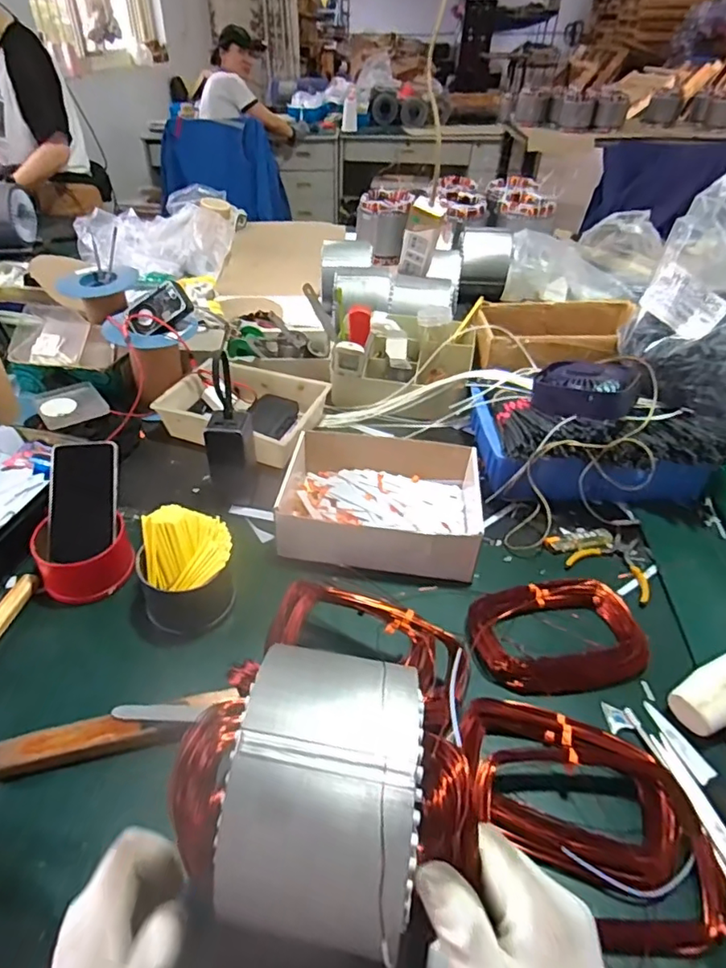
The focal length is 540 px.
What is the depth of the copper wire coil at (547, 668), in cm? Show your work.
Edge pixels: (472, 650), (643, 631)
Actual size ≈ 18.4 cm
Size in pixels = √((643 − 472)² + (650 − 631)²) = 172 px
Depth = focal length × actual size / size in pixels = 540 × 18.4 / 172 = 57.8 cm
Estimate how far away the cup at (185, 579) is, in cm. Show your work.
Edge pixels: (185, 507), (185, 638)
Actual size ≈ 14.5 cm
Size in pixels = 638 − 507 = 131 px
Depth = focal length × actual size / size in pixels = 540 × 14.5 / 131 = 59.8 cm
